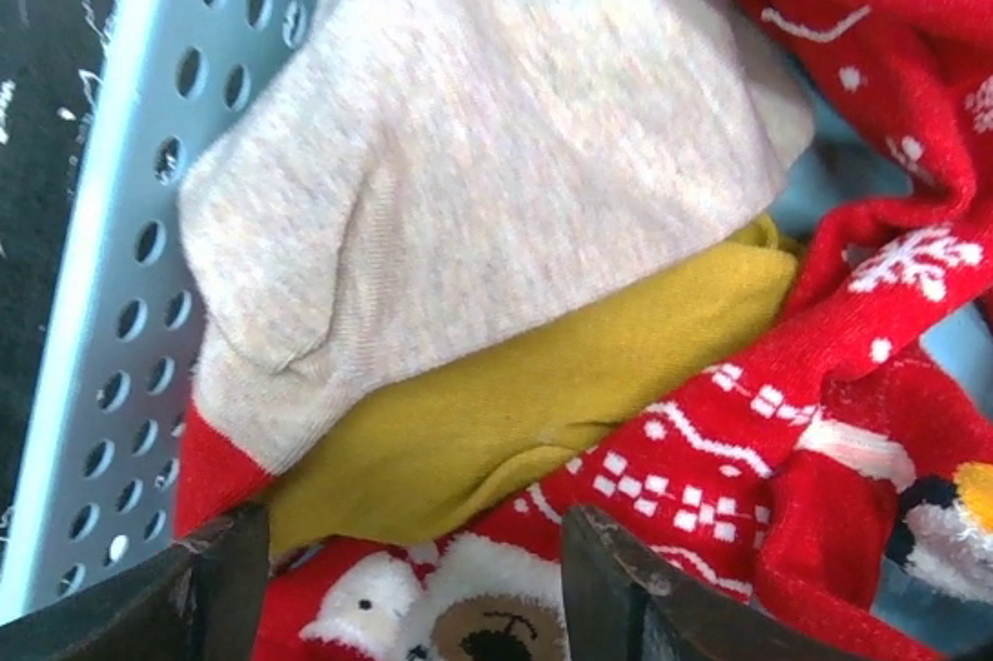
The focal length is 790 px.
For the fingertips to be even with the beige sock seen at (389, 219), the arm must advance 3 cm.
